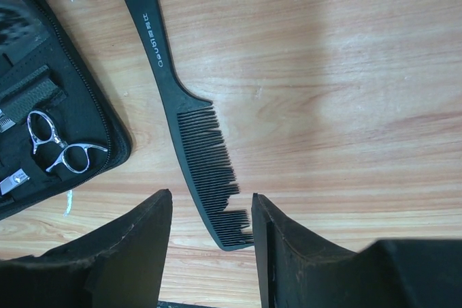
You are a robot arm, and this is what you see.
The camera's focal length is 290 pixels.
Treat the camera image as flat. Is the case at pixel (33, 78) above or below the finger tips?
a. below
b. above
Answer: b. above
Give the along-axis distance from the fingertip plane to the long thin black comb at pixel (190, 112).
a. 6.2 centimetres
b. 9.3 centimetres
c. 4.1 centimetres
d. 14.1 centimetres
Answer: a. 6.2 centimetres
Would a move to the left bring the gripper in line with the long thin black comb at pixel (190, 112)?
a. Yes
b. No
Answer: a. Yes
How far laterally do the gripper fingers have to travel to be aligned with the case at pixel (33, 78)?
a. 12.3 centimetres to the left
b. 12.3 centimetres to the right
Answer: a. 12.3 centimetres to the left
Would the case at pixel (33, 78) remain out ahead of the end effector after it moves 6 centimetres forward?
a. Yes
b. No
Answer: a. Yes
